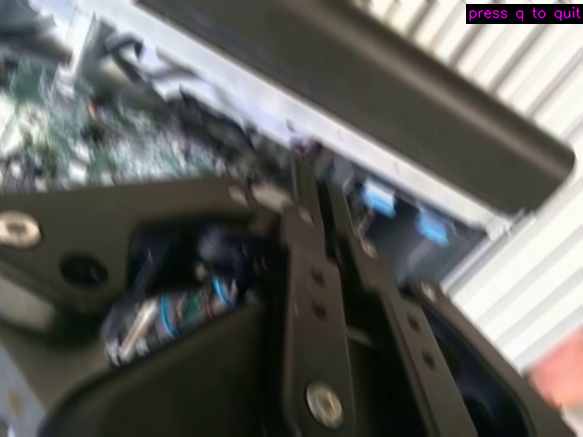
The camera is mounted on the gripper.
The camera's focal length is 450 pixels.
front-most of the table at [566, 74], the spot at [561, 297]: The table at [566, 74]
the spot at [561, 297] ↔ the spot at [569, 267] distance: 3.9 cm
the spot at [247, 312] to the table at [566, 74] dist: 33.4 cm
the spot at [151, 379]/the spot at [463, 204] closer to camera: The spot at [151, 379]
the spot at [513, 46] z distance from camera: 30.7 cm
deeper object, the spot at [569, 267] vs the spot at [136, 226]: The spot at [569, 267]
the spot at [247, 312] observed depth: 8.7 cm
